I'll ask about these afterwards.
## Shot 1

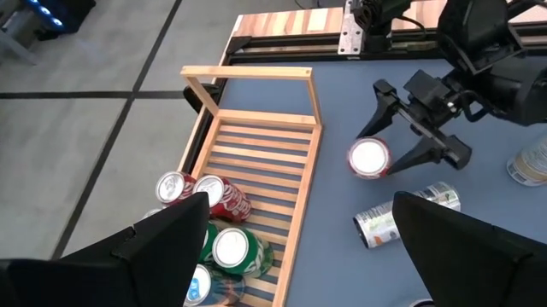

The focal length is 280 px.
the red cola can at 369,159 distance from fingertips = 36 cm
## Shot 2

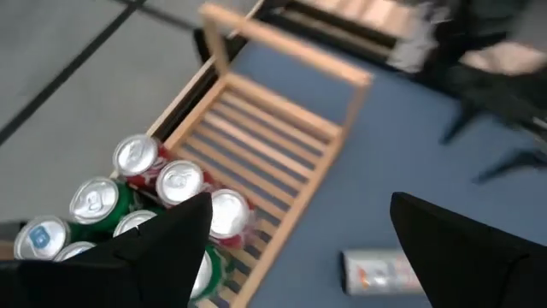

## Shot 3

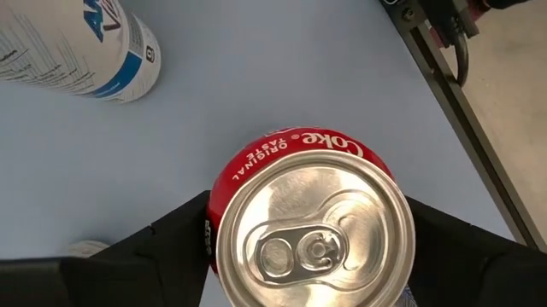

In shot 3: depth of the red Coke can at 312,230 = 7 cm
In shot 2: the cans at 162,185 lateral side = left
